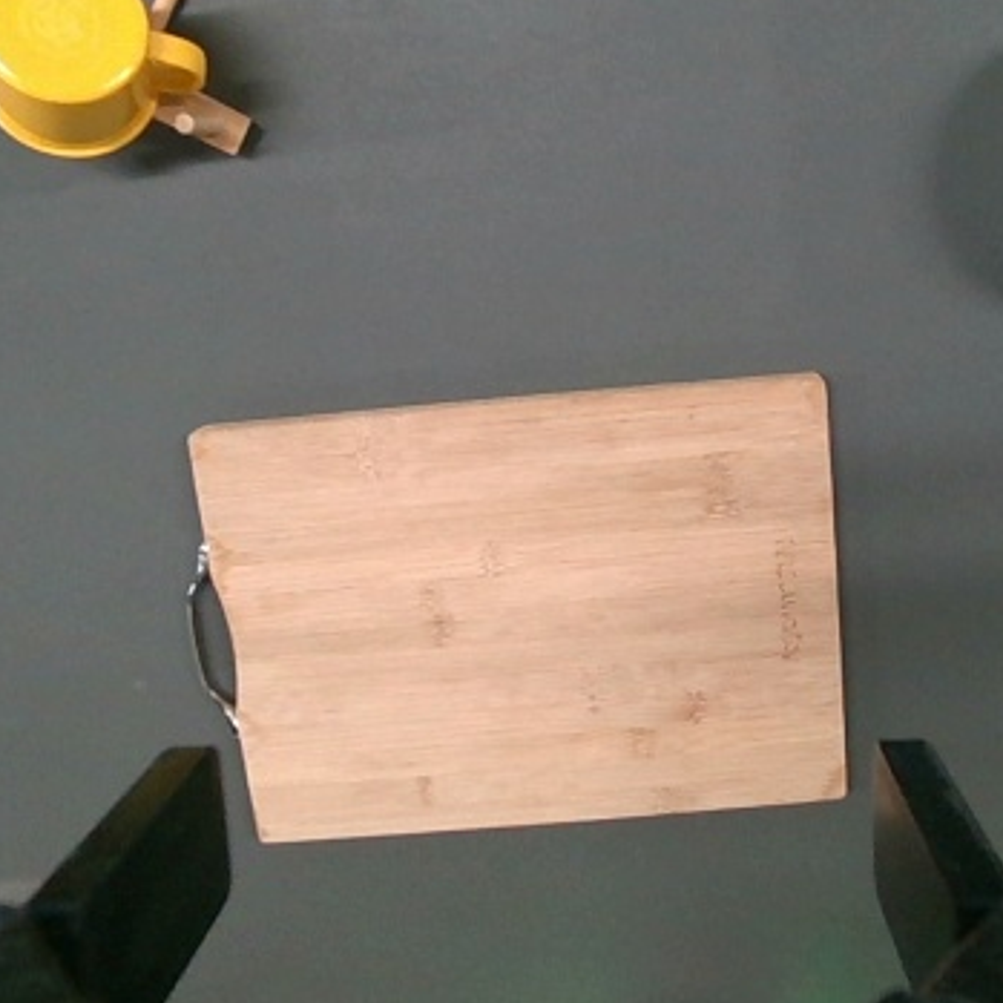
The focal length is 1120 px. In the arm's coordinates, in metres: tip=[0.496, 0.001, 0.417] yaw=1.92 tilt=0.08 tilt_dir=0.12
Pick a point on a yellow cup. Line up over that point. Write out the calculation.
Yellow cup: at (70, 67)
Going straight down, the gripper lands at: (619, 377)
Gap right in the picture ≈ -0.219 m
Gap up in the picture ≈ 0.149 m
Picture right, in the arm's axes = (cos(yaw), sin(yaw)) = (cos(1.92), sin(1.92)) = (-0.342, 0.940)
Picture up, in the arm's axes = (-sin(yaw), cos(yaw)) = (-0.940, -0.342)
Move = gap right × picture right + gap up × picture up = -0.219 × (-0.342, 0.940) + 0.149 × (-0.940, -0.342) = (-0.065, -0.257) m
New position = tip + move = (0.496, 0.001) + (-0.065, -0.257) = (0.431, -0.256) m
Length of the move = √((-0.065)² + (-0.257)²) = 0.265 m
Already lined up (within 0.02 m)? 0.265 ≥ 0.02, so no
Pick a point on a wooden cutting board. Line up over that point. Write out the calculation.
Wooden cutting board: at (530, 610)
Going straight down, the gripper lands at: (619, 377)
Gap right in the picture ≈ -0.049 m
Gap up in the picture ≈ -0.124 m
Picture right, in the arm's axes = (cos(yaw), sin(yaw)) = (cos(1.92), sin(1.92)) = (-0.342, 0.940)
Picture up, in the arm's axes = (-sin(yaw), cos(yaw)) = (-0.940, -0.342)
Move = gap right × picture right + gap up × picture up = -0.049 × (-0.342, 0.940) + (-0.124) × (-0.940, -0.342) = (0.133, -0.004) m
New position = tip + move = (0.496, 0.001) + (0.133, -0.004) = (0.629, -0.003) m
Length of the move = √(0.133² + (-0.004)²) = 0.133 m
Already lined up (within 0.02 m)? 0.133 ≥ 0.02, so no
